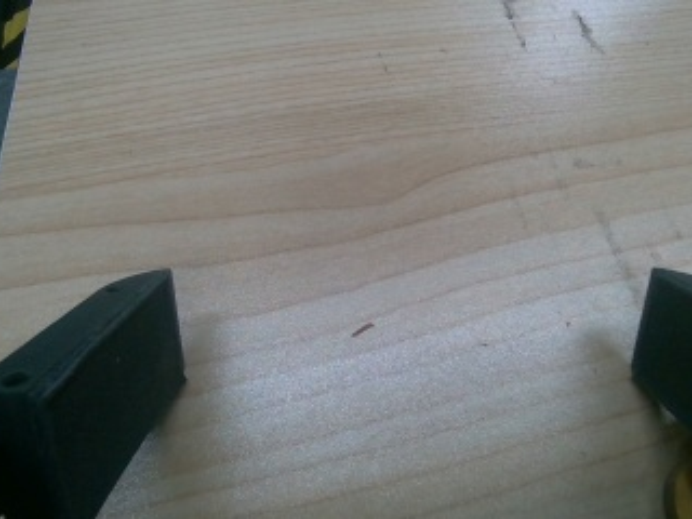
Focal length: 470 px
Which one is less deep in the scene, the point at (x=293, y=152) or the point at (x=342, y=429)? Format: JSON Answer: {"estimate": "point at (x=342, y=429)"}
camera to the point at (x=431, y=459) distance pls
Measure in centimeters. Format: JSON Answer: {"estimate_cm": 9.0}
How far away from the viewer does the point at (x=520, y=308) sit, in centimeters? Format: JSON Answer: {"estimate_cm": 10.2}
